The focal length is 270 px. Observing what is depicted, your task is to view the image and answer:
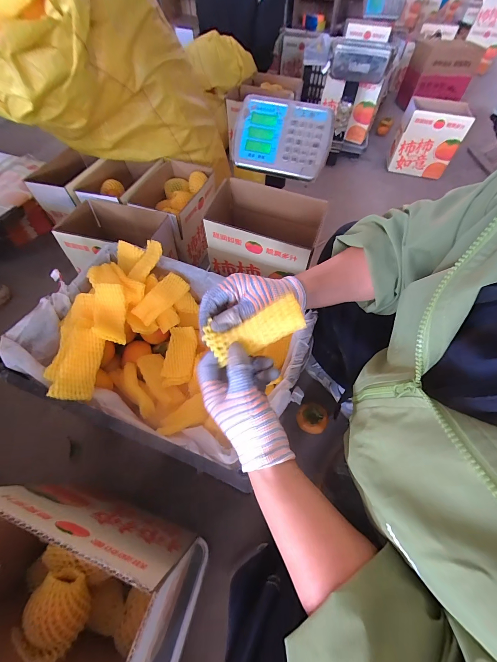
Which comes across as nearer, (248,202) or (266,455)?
(266,455)

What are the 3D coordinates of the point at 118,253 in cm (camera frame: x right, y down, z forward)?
(-28.8, -17.3, 60.1)

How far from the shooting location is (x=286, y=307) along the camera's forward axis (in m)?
0.291

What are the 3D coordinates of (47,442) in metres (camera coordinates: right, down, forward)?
(-0.493, 0.274, 0.665)

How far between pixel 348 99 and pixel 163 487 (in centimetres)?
165.2

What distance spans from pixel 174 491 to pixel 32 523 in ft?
1.122

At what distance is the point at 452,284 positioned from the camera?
0.594 ft

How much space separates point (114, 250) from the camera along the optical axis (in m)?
0.601

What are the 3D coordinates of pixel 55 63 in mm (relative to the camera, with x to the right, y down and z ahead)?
(-357, -494, 500)

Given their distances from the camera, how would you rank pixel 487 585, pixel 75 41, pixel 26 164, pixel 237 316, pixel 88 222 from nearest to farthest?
pixel 487 585
pixel 237 316
pixel 75 41
pixel 88 222
pixel 26 164

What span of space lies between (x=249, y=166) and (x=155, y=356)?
55.3 centimetres

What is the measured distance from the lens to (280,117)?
2.230ft

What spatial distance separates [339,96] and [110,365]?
63.49 inches

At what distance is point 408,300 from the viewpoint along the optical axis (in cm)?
24.9

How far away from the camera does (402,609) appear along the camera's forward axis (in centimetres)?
18.3

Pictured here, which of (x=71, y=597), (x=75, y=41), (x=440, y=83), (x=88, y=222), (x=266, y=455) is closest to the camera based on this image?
(x=266, y=455)

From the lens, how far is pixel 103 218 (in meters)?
0.838

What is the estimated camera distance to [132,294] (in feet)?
1.726

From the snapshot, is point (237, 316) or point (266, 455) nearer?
point (266, 455)

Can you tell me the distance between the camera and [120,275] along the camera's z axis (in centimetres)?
55.4

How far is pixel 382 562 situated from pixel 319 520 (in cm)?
5.1

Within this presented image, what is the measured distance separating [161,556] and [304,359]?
1.130 ft

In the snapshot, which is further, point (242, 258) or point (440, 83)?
point (440, 83)
